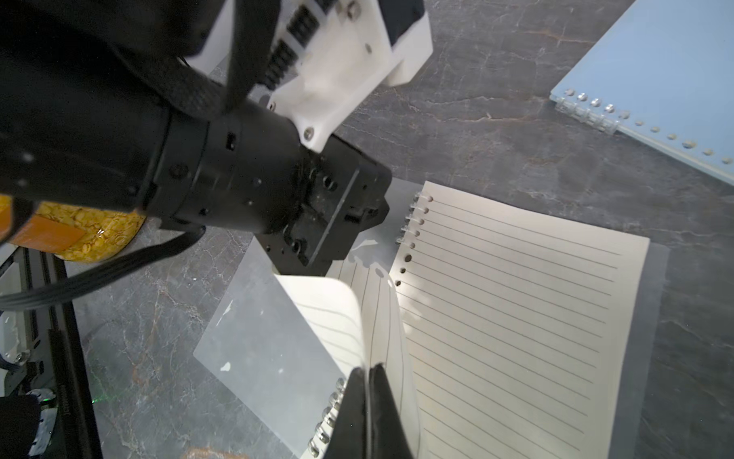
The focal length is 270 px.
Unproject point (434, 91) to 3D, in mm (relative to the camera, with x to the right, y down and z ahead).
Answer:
(66, -126, 262)

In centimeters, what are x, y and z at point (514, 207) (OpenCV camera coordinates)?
(10.8, -1.5, 20.0)

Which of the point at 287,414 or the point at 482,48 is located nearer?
the point at 287,414

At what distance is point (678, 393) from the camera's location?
14.2cm

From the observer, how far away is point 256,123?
0.346 ft

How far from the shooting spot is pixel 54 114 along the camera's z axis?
65 mm

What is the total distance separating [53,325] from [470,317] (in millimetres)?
477

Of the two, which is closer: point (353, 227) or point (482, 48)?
point (353, 227)

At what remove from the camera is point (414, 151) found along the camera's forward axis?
0.807 feet

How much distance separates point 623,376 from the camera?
0.495 ft

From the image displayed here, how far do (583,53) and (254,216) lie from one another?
0.931 feet

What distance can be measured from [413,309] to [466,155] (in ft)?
0.41

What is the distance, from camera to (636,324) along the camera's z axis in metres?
0.16

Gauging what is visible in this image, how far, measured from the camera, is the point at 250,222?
0.390 feet

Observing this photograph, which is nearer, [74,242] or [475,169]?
[475,169]

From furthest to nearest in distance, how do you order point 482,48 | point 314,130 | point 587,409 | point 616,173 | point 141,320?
point 141,320
point 482,48
point 616,173
point 587,409
point 314,130

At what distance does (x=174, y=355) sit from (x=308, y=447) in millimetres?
159

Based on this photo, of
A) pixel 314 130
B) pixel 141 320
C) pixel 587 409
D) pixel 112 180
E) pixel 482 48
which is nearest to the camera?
pixel 112 180

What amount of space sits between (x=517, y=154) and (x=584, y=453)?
178 millimetres

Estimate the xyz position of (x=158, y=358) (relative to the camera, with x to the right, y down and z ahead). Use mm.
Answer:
(-200, 115, 263)

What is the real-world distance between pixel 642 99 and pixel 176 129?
0.28m

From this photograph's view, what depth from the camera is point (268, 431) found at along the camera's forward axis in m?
0.20

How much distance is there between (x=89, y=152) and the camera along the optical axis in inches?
2.84
